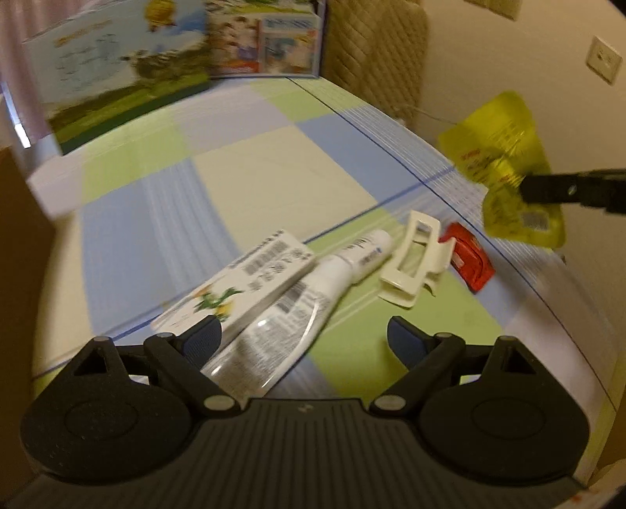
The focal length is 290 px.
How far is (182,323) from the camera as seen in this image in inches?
6.78

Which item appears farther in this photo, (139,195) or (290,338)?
(139,195)

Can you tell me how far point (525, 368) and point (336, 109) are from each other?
417 mm

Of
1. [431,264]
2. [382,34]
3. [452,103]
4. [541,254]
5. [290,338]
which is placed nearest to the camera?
[290,338]

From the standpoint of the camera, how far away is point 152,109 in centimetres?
37.4

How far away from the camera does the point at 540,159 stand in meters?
0.137

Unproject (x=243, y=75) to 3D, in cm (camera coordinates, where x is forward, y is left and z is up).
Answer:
(45.3, 11.4, 31.2)

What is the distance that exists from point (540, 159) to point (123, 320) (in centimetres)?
31.8

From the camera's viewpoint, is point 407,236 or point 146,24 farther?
point 146,24

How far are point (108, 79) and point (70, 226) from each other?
22.1 cm

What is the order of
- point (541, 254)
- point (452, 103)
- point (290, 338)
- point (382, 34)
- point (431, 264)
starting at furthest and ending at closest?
point (452, 103) > point (382, 34) > point (541, 254) > point (431, 264) > point (290, 338)

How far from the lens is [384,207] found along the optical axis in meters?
0.283

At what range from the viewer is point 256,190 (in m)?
0.283

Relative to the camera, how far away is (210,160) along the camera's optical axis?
308mm

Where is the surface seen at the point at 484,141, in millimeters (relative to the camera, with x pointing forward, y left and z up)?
(161, -120, 72)

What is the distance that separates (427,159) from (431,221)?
14.9cm

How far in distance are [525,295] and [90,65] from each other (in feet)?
1.926

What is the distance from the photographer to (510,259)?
0.256m

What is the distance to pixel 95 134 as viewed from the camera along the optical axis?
0.329m

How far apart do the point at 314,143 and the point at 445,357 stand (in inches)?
12.15

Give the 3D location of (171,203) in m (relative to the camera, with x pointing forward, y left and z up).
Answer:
(0.265, 0.133, 0.045)

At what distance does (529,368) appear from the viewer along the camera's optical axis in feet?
0.209

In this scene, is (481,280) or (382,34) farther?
(382,34)
